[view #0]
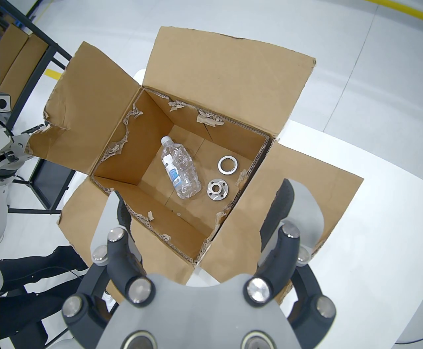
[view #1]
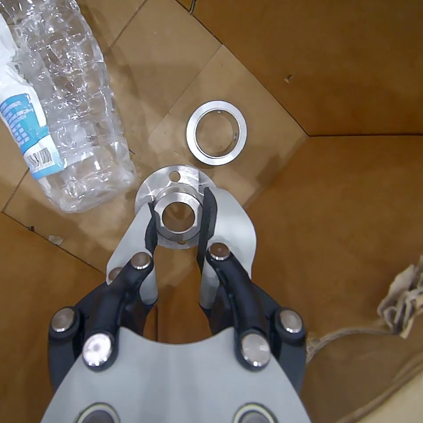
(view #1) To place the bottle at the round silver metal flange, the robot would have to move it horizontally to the right in the image.
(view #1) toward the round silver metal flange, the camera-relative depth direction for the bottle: farther
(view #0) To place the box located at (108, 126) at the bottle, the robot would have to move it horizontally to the right in the image.
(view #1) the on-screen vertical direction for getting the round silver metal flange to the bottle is up
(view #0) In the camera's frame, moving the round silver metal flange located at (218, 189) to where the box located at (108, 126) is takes 24.4cm to the left, 14.4cm up and 7.2cm back.
